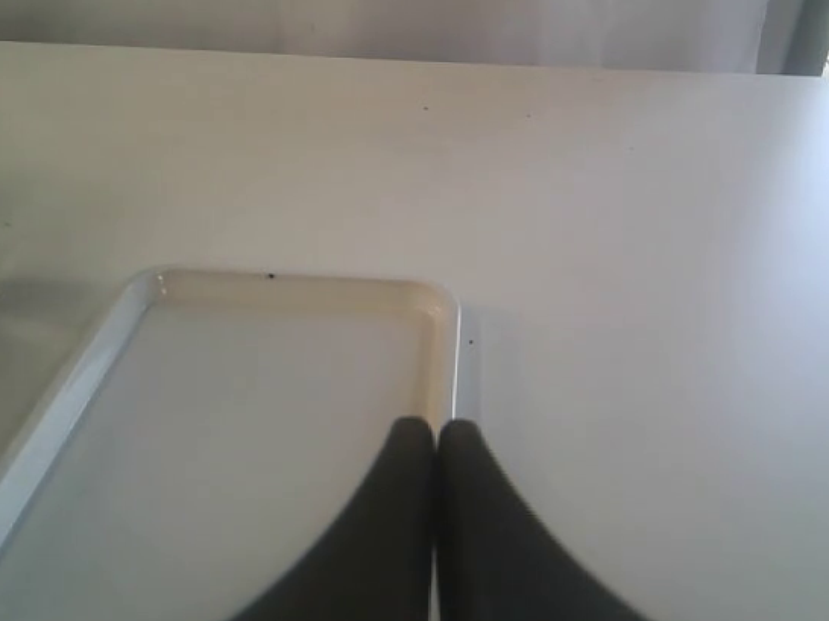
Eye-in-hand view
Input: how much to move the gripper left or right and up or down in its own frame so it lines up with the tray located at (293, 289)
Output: Left: 71 mm, down: 66 mm
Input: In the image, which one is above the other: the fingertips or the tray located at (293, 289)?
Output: The tray located at (293, 289)
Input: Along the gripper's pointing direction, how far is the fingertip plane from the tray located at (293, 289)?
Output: 287 mm
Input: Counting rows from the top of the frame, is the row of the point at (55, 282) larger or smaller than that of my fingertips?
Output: Smaller
